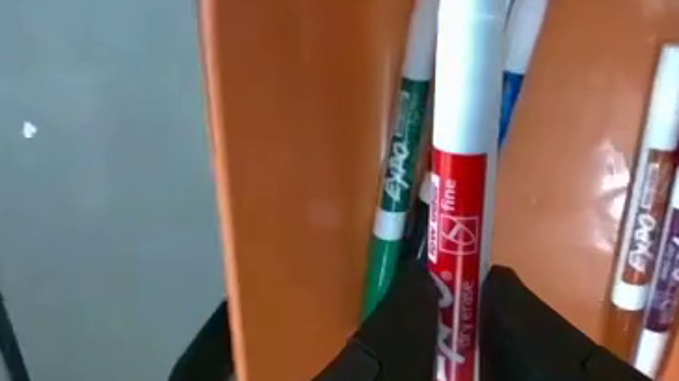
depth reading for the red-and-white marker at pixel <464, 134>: 9 cm
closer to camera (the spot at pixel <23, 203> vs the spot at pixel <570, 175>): The spot at pixel <570, 175>
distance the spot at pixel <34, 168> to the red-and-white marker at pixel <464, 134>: 160 cm
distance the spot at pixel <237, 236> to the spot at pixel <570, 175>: 11 cm
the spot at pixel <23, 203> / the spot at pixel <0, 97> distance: 28 cm
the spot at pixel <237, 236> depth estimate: 15 cm
